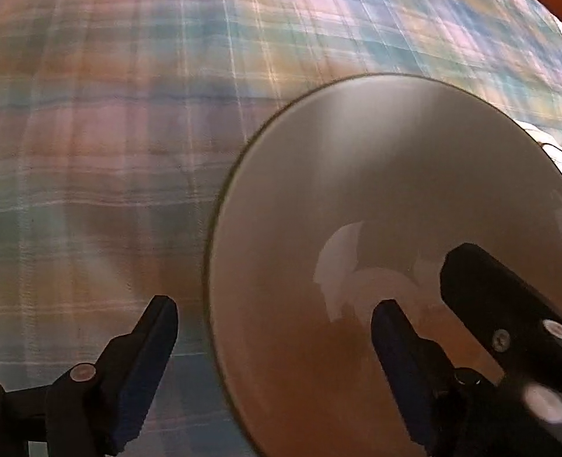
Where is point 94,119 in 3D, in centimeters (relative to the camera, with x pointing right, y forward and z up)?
(-9.9, 16.7, 5.7)

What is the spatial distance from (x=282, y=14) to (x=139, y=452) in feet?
0.96

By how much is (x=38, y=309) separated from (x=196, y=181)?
0.331 ft

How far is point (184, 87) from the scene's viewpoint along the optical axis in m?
0.19

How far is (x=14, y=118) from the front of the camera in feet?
0.49

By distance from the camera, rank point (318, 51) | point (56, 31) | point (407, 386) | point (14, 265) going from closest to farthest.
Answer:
point (407, 386) < point (14, 265) < point (56, 31) < point (318, 51)

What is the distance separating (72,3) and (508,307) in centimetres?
28.5

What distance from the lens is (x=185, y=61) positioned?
19.7cm

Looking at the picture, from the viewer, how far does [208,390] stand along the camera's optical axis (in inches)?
5.89

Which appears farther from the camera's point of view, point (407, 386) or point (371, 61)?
point (371, 61)

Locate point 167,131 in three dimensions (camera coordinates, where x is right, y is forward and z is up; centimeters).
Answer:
(-6.1, 18.0, 5.1)

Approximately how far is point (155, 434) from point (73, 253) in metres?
0.09

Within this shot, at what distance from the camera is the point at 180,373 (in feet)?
0.48

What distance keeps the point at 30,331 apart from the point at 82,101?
123mm

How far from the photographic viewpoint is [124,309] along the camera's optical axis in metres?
0.15

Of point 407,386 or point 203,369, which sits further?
point 203,369

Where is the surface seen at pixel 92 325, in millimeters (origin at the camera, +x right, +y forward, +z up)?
(-84, 141, -45)

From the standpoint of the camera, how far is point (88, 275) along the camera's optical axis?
147 millimetres

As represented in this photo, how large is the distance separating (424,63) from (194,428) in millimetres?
316

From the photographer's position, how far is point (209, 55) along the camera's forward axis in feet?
0.67

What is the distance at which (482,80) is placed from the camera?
0.30 metres

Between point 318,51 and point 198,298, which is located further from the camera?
point 318,51

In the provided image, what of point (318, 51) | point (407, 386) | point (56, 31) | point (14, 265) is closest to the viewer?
point (407, 386)
